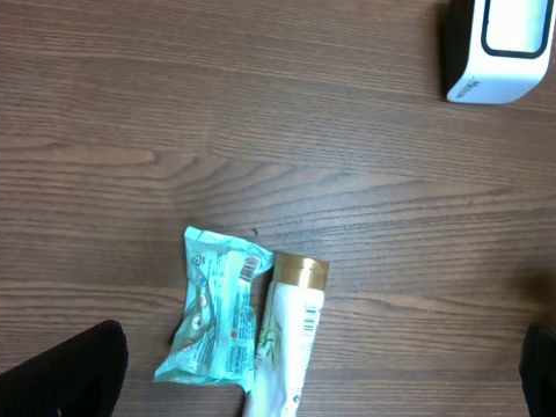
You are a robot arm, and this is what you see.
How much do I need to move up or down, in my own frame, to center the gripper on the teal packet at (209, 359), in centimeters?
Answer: 17.1cm down.
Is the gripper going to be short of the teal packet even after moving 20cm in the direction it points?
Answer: Nope.
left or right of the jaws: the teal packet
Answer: Left.
